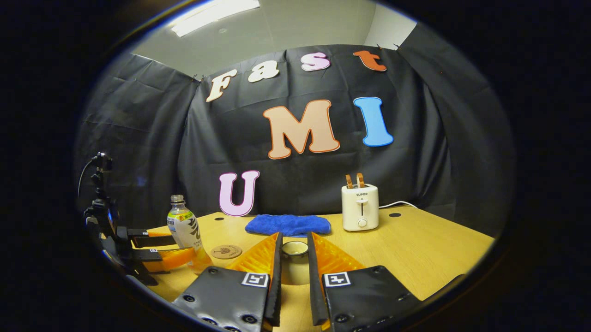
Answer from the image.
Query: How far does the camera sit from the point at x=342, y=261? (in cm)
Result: 7.6 cm.
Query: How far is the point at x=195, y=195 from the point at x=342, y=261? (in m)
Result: 1.117 m.
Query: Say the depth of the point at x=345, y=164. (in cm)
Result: 69.6 cm.
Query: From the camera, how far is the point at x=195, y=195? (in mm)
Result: 885 mm.
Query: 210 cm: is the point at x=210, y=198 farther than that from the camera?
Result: Nope.
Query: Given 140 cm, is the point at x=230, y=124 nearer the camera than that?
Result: Yep.
